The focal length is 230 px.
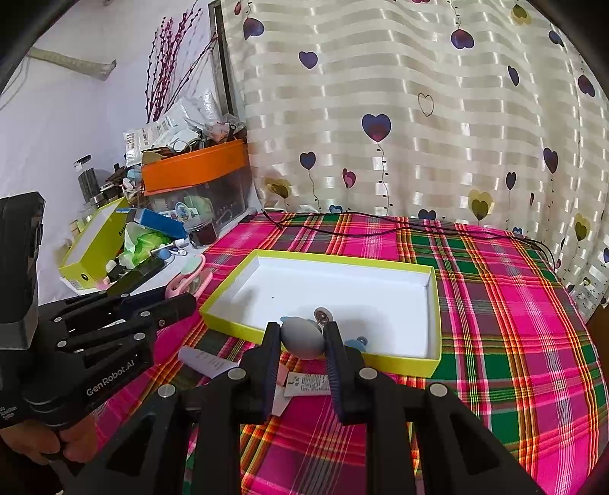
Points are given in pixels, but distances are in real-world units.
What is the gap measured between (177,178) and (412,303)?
0.543 m

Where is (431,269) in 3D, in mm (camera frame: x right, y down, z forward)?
(177, 2, 287)

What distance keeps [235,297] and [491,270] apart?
0.431 meters

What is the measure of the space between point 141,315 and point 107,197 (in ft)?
2.865

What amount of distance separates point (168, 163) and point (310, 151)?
34.6 centimetres

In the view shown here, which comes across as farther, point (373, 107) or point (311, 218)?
point (311, 218)

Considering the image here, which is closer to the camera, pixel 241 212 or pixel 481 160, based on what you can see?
pixel 481 160

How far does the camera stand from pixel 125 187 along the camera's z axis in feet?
2.155

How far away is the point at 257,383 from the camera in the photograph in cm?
7.4

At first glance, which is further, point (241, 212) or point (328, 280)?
point (241, 212)

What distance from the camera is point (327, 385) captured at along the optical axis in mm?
197

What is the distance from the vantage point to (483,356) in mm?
192

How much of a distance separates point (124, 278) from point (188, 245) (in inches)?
7.34

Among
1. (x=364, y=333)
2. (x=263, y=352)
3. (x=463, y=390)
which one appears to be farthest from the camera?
(x=364, y=333)

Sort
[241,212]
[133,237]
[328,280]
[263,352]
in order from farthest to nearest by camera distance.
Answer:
[241,212], [133,237], [328,280], [263,352]

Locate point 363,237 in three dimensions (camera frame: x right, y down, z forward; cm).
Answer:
(12.0, -6.0, 44.8)

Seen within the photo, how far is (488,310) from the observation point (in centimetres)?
24.4

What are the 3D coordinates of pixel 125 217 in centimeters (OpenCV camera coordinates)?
(-52.8, -14.8, 54.1)

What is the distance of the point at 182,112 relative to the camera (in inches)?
18.94

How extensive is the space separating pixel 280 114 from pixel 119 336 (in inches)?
20.46

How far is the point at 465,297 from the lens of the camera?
274mm

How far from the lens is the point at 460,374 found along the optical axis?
0.186m

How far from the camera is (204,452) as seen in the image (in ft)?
0.134
